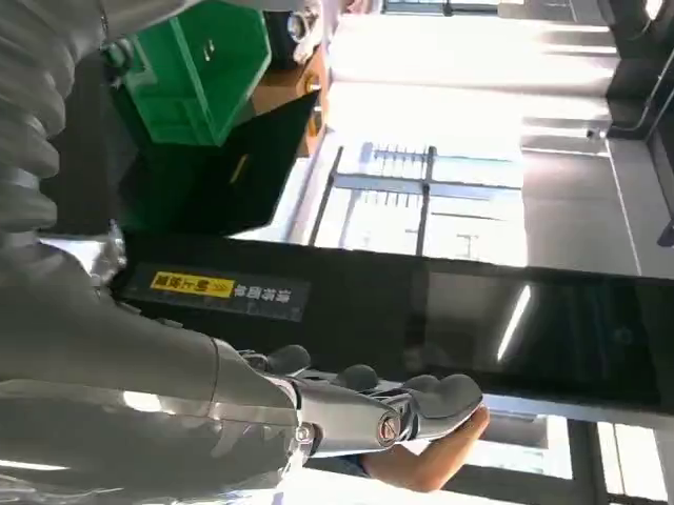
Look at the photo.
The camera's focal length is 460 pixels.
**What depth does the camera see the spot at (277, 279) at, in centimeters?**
I'd say 50.7 cm.

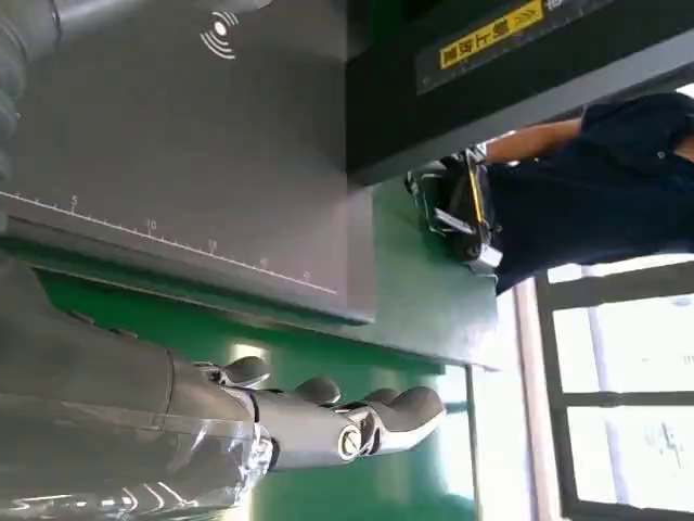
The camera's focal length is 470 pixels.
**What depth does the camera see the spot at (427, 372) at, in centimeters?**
I'd say 64.1 cm.

